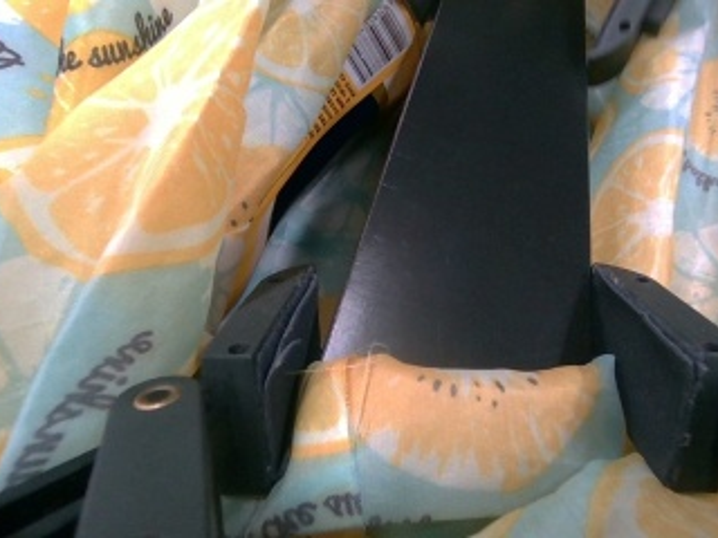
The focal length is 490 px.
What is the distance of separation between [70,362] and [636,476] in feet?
0.287

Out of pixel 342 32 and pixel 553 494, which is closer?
pixel 553 494

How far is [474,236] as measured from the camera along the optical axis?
0.096m

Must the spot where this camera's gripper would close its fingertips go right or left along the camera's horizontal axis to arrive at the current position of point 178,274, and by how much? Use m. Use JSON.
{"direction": "left", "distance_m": 0.055}

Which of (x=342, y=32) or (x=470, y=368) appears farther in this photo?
(x=342, y=32)

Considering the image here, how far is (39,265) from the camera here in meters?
0.095

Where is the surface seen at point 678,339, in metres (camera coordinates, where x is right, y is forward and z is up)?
(0.046, 0.065, -0.010)

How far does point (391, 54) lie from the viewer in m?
0.163

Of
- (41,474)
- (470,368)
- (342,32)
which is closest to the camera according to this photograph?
(41,474)

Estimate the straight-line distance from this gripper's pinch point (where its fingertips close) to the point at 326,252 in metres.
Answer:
0.058

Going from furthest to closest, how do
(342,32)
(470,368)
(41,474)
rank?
(342,32), (470,368), (41,474)

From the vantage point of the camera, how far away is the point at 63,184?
9.9 cm

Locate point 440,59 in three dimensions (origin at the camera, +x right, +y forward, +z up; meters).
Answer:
(0.022, 0.125, 0.055)

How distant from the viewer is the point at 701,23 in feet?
0.456

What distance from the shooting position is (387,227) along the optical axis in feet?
0.315

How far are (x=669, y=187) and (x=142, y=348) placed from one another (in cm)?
13.3

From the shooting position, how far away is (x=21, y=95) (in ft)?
0.385

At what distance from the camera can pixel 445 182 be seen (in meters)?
0.101

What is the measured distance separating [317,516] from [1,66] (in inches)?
4.77

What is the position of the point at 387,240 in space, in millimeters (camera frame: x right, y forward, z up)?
(6, 95, 5)

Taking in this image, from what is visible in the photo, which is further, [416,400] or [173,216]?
[173,216]

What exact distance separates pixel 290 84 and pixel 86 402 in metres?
0.085

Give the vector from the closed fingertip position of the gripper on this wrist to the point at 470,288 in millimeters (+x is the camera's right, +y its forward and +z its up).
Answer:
(1, -20, 4)

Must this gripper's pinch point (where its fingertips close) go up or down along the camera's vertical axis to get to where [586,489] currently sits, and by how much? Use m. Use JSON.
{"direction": "down", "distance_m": 0.026}

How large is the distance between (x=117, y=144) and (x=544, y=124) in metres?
0.095

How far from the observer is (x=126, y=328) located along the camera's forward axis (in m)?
0.090
